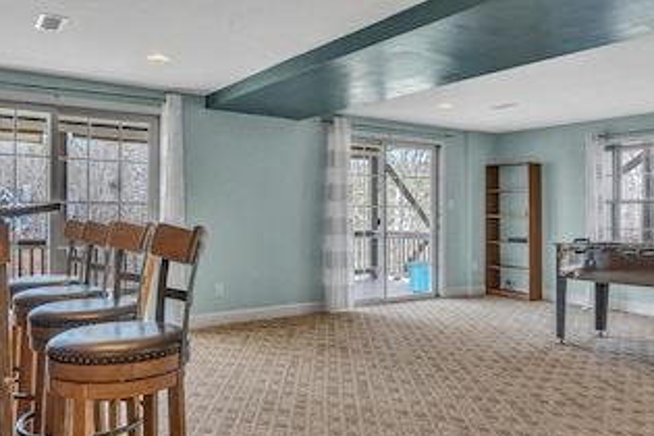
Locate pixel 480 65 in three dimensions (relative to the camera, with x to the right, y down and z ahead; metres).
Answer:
(1.08, -1.06, 4.16)

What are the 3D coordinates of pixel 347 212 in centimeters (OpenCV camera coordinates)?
(24, -5, 669)

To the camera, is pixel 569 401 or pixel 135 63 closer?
pixel 569 401

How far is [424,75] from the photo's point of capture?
14.7 ft

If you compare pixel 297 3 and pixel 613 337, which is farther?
pixel 613 337

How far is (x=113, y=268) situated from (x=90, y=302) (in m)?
0.15

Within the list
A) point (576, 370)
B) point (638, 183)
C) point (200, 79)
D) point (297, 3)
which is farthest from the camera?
point (638, 183)

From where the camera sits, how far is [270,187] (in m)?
6.38

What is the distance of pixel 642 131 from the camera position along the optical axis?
685 centimetres

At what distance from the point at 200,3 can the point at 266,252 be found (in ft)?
10.9

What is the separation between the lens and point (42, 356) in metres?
2.01

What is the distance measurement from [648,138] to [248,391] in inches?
222

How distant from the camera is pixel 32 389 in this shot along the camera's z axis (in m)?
2.49

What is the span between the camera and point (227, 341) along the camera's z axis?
5.17m

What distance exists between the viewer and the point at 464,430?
3.00m

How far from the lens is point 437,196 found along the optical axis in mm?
7997

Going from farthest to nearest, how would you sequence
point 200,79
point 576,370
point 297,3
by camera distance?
1. point 200,79
2. point 576,370
3. point 297,3

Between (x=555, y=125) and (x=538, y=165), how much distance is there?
549 mm

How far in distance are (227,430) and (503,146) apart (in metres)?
6.68

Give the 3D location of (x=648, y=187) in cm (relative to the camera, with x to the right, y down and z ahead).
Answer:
(386, -35, 703)

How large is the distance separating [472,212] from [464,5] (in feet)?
17.9

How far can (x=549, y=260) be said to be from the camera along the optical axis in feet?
25.9

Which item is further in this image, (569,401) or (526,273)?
(526,273)
